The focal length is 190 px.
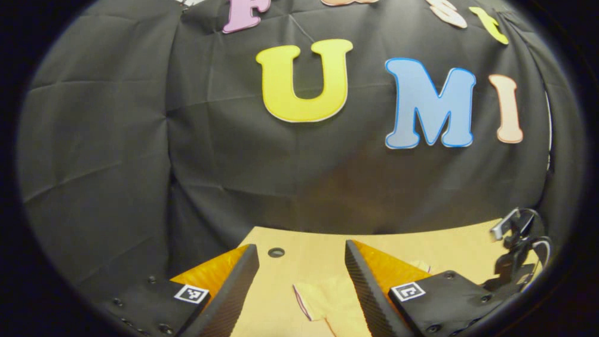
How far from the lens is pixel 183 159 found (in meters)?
0.80

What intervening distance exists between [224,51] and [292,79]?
402 millimetres

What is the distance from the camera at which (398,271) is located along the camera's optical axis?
0.292 feet

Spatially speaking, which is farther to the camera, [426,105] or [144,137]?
[144,137]

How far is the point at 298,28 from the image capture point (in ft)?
1.91

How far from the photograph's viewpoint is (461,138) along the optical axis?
51.6 centimetres

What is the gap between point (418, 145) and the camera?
57.0 centimetres

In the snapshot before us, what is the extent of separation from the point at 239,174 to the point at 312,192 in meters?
0.30

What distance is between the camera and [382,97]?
56.7 centimetres

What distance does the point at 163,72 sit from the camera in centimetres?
70.5

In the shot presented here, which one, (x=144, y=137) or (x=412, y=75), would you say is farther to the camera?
(x=144, y=137)

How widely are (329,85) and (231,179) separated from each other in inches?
22.28

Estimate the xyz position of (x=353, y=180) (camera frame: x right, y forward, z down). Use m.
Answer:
(0.186, 0.643, 0.047)

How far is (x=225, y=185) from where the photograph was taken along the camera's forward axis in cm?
77.2

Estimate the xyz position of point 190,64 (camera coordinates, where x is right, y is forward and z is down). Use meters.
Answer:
(-0.551, 0.704, -0.584)

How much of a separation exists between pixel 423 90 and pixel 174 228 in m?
1.34

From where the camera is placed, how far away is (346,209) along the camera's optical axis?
2.214ft

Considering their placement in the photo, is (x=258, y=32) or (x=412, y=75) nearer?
(x=412, y=75)

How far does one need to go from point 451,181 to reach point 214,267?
30.82 inches

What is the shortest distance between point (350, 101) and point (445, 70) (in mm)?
443

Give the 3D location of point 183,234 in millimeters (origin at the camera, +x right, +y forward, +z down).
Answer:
(-628, 840, 415)
